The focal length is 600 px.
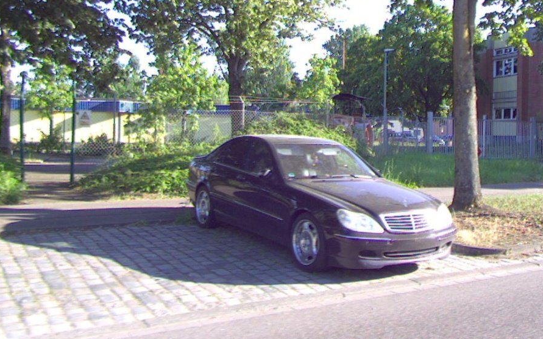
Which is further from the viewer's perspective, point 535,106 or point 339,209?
point 535,106

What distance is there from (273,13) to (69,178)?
6.54 metres

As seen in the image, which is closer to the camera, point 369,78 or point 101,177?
point 101,177

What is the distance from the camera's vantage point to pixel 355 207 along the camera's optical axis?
21.7 ft

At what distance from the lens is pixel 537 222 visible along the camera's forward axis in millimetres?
9355

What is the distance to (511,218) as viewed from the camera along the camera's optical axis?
9582 mm

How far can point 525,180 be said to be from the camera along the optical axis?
16.6 metres

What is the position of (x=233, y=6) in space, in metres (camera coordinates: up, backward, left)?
(4.36, -16.47, 1.06)

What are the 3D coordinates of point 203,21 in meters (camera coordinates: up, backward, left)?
(4.33, -18.08, 2.07)

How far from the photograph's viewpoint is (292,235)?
7.09 m

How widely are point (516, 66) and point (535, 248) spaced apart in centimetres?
4344

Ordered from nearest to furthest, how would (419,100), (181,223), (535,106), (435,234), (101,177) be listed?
(435,234) < (181,223) < (101,177) < (535,106) < (419,100)

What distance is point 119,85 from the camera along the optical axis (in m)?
13.9

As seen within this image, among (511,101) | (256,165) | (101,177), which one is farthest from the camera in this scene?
(511,101)

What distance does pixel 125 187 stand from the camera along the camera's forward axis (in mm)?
12494

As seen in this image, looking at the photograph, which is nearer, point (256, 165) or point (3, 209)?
point (256, 165)

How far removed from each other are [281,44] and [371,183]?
35.0 feet

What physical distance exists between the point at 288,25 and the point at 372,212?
13.7 m

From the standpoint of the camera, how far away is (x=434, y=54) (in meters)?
46.9

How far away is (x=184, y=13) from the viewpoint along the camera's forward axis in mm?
19400

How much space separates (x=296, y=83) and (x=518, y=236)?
113 ft

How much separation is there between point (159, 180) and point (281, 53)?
20.6 feet

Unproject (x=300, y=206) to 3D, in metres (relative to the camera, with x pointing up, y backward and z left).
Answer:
(-0.41, -7.04, -0.34)
